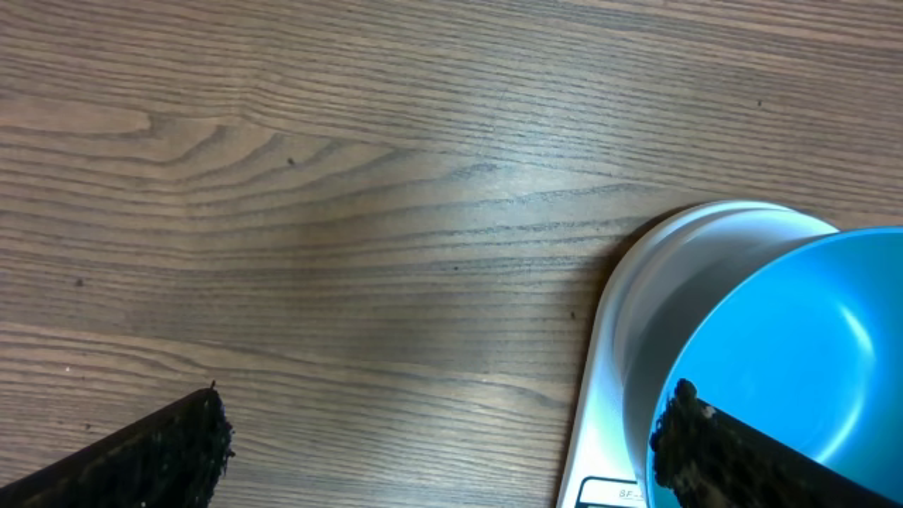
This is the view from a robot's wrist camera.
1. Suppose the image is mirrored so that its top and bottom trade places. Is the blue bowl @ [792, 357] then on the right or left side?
Right.
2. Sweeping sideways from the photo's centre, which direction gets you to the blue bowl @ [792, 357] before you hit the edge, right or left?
Right.
